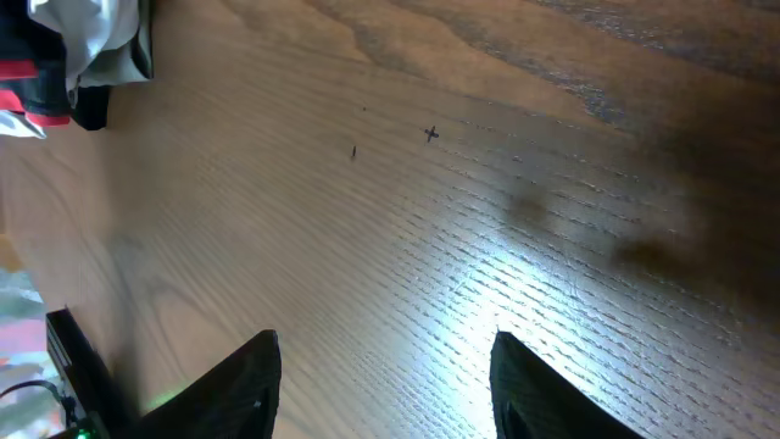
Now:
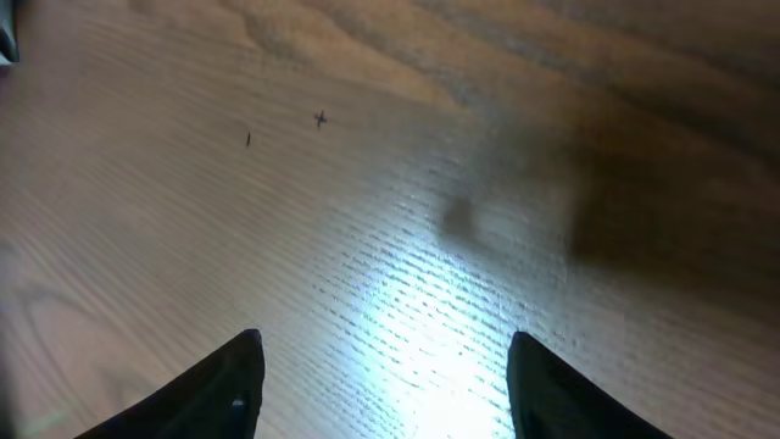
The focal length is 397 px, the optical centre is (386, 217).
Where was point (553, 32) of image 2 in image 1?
[739, 28]
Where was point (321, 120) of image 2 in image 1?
[431, 134]
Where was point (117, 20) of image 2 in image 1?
[234, 38]
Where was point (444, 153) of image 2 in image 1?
[576, 174]
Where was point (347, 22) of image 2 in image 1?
[465, 29]
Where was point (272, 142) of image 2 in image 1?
[378, 156]
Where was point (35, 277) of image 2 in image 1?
[159, 272]
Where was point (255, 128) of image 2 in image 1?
[361, 142]
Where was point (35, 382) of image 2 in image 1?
[157, 364]
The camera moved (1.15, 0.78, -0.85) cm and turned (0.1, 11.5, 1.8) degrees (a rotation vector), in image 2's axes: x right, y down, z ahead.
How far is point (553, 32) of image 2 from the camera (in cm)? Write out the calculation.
Same point in image 1: (739, 28)
Lens distortion: small
Without the rotation = (739, 28) rotated by (-0.1, -11.5, -1.8) degrees = (611, 46)
Shift in x = 611 - 553 = 58 px
Pixels from centre = 611 - 386 = 225 px
Depth = (focal length * move right - pixels from centre * move ahead) / shift = (397 * 1.15 - 225 * (-0.85)) / 58 = (456.55 - (-191.25)) / 58 = 647.8 / 58 = 11.2 cm
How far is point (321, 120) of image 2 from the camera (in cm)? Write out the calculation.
Same point in image 1: (431, 134)
Lens distortion: small
Without the rotation = (431, 134) rotated by (-0.1, -11.5, -1.8) degrees = (348, 135)
Shift in x = 348 - 321 = 27 px
Pixels from centre = 348 - 386 = -38 px
Depth = (focal length * move right - pixels from centre * move ahead) / shift = (397 * 1.15 - (-38) * (-0.85)) / 27 = (456.55 - 32.3) / 27 = 424.25 / 27 = 15.7 cm
